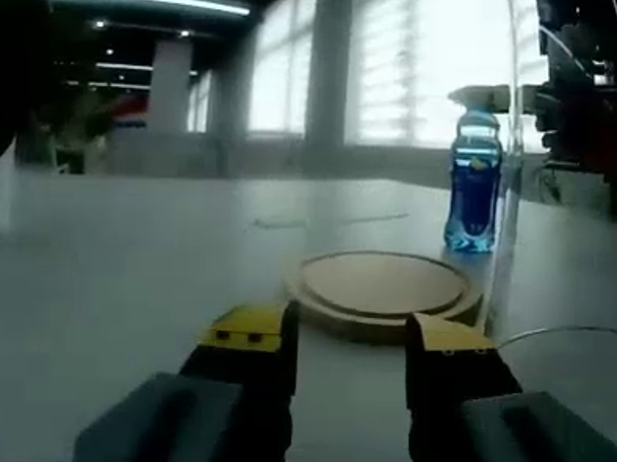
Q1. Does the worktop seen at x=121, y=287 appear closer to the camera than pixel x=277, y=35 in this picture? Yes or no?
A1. yes

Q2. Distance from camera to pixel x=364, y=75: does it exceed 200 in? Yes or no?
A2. no

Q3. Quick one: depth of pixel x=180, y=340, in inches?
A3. around 8.1 in

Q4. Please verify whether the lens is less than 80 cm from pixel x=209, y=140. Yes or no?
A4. no

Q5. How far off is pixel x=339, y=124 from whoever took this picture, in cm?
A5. around 241.5 cm

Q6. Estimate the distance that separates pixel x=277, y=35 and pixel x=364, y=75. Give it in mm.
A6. around 1917 mm

